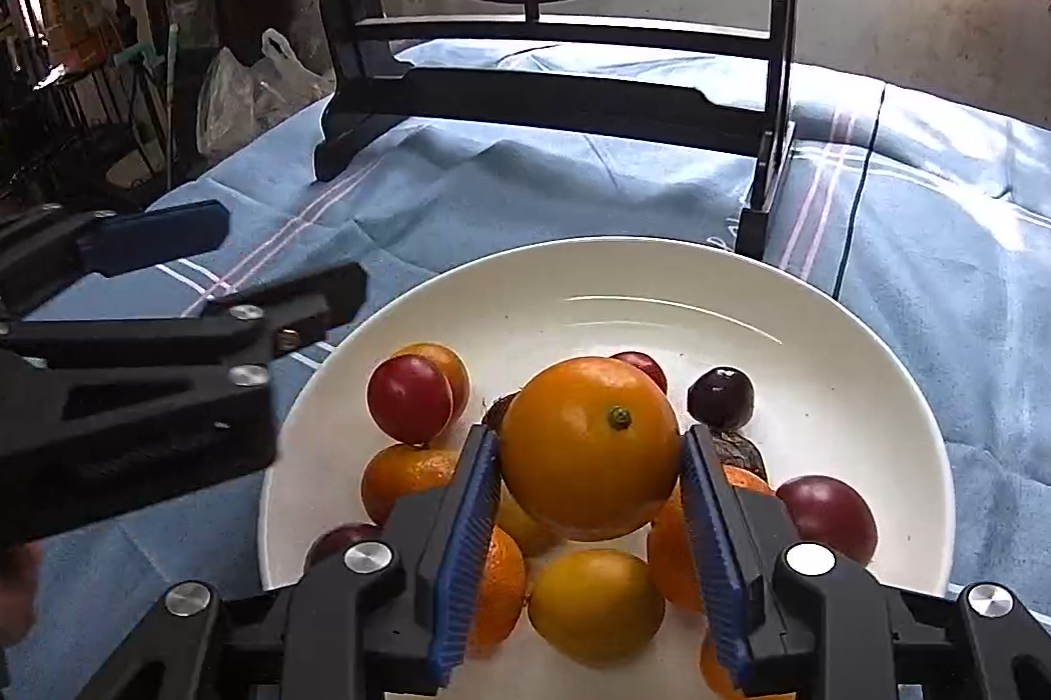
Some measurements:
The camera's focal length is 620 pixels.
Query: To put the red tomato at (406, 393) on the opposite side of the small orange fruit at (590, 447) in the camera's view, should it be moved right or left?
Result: right
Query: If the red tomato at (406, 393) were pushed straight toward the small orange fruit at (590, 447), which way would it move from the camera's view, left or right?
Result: right
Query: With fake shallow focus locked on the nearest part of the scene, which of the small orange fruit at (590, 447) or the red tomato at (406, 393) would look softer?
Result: the red tomato
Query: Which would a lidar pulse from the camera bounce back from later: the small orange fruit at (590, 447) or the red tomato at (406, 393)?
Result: the red tomato
